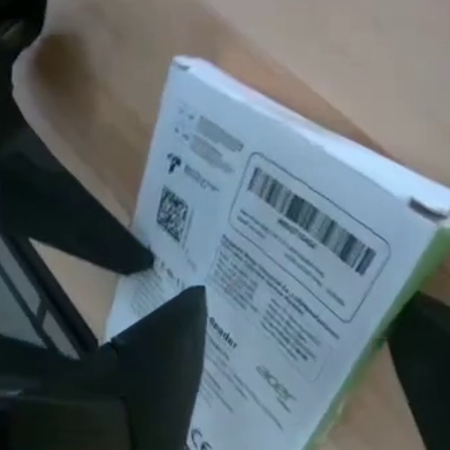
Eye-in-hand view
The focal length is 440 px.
how much the gripper must go left-right, up-down and front-back for touching the flat white packet at (278,285) in millimeters? Digits only. Count right and up and forward as positive. -7, 4, 7
